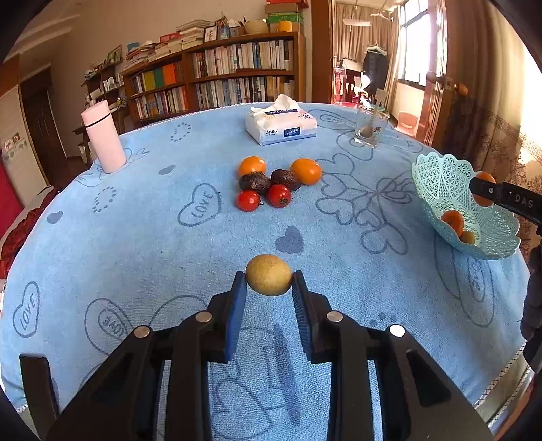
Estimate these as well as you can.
How far is the pale green lattice basket from where the picture was taken? Around 10.3 inches.
From this vantage point, how far off is the tissue pack? The tissue pack sits about 13.9 inches away.
What's the small yellow-tan fruit at [268, 273]'s width? About 1.0 inches, judging by the image.
